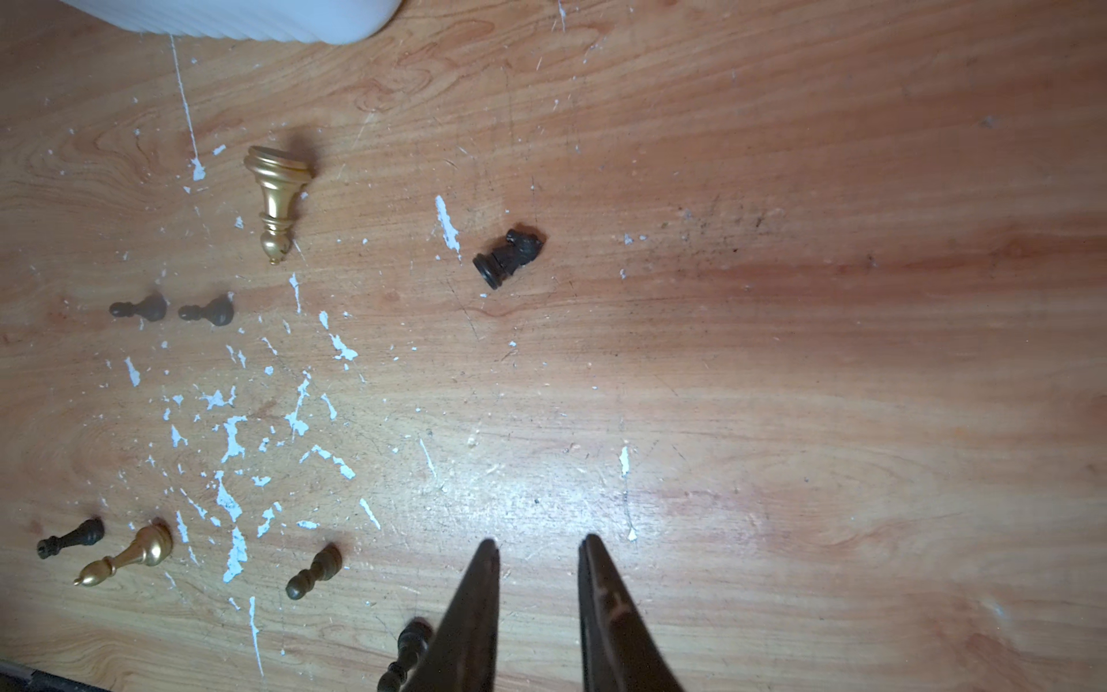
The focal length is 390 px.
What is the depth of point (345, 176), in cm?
21.4
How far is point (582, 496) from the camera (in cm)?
19.1
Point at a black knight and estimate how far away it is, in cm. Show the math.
Pixel: (509, 257)
Opposite edges: (481, 276), (535, 233)
Span in pixels = sqrt((535 - 481)^2 + (276 - 233)^2) = 69 px
Actual span ≈ 3.1 cm
Distance from the camera = focal length * actual span / span in pixels = 390 * 3.1 / 69 = 17.5 cm
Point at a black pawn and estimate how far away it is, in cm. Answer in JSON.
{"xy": [407, 651], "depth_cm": 20.8}
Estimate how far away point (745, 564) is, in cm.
17.3
